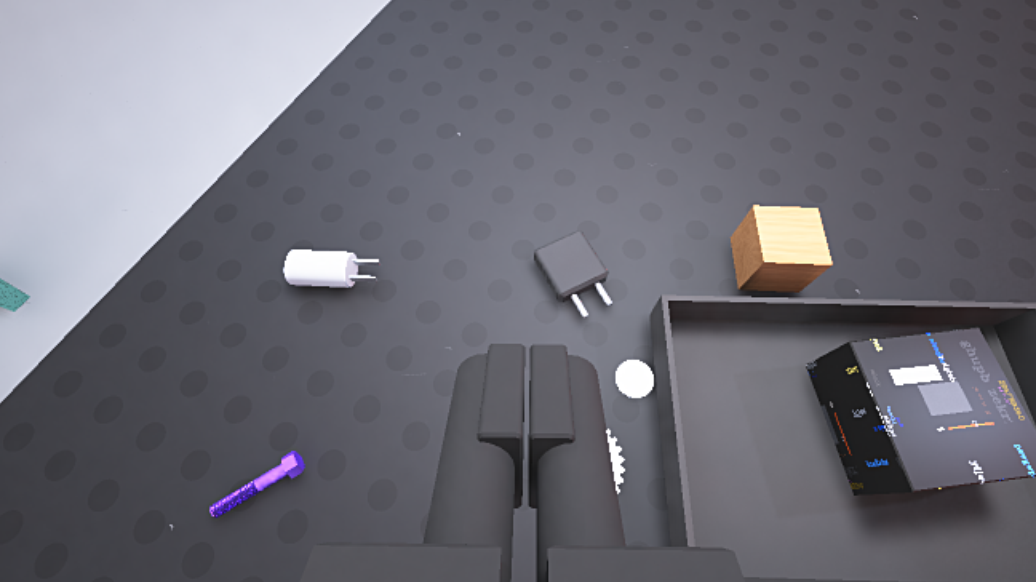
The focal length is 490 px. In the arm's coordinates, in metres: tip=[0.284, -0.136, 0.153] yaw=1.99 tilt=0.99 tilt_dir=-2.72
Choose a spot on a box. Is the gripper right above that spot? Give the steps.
Box: at (924, 414)
Where the gripper would land if lowered vertically: (530, 464)
Gap right in the image: about 0.207 m
Gap up in the image: about 0.022 m
Image right, in the arm's axes = (cos(yaw), sin(yaw)) = (cos(1.99), sin(1.99)) = (-0.407, 0.913)
Image up, in the arm's axes = (-sin(yaw), cos(yaw)) = (-0.913, -0.407)
Move = gap right * image right + gap up * image up = 0.207 * (-0.407, 0.913) + 0.022 * (-0.913, -0.407) = (-0.104, 0.180) m
Target = tip + move = (0.284, -0.136) + (-0.104, 0.180) = (0.180, 0.044) m
Length of the move = sqrt((-0.104)^2 + 0.180^2) = 0.208 m
Lined up (within 0.02 m)? 0.208 >= 0.02, so no
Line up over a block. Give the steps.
Block: at (779, 248)
Where the gripper would land if lowered vertically: (530, 464)
Gap right in the image: about 0.159 m
Gap up in the image: about 0.127 m
Image right, in the arm's axes = (cos(yaw), sin(yaw)) = (cos(1.99), sin(1.99)) = (-0.407, 0.913)
Image up, in the arm's axes = (-sin(yaw), cos(yaw)) = (-0.913, -0.407)
Move = gap right * image right + gap up * image up = 0.159 * (-0.407, 0.913) + 0.127 * (-0.913, -0.407) = (-0.181, 0.093) m
Target = tip + move = (0.284, -0.136) + (-0.181, 0.093) = (0.103, -0.043) m
Length of the move = sqrt((-0.181)^2 + 0.093^2) = 0.203 m
Lined up before the move (within 0.02 m)? 0.203 >= 0.02, so no
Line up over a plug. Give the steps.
Plug: at (325, 269)
Where the gripper would land if lowered vertically: (530, 464)
Gap right in the image: about -0.141 m
Gap up in the image: about 0.121 m
Image right, in the arm's axes = (cos(yaw), sin(yaw)) = (cos(1.99), sin(1.99)) = (-0.407, 0.913)
Image up, in the arm's axes = (-sin(yaw), cos(yaw)) = (-0.913, -0.407)
Move = gap right * image right + gap up * image up = -0.141 * (-0.407, 0.913) + 0.121 * (-0.913, -0.407) = (-0.053, -0.178) m
Target = tip + move = (0.284, -0.136) + (-0.053, -0.178) = (0.231, -0.314) m
Length of the move = sqrt((-0.053)^2 + (-0.178)^2) = 0.186 m
Lined up before the move (within 0.02 m)? 0.186 >= 0.02, so no
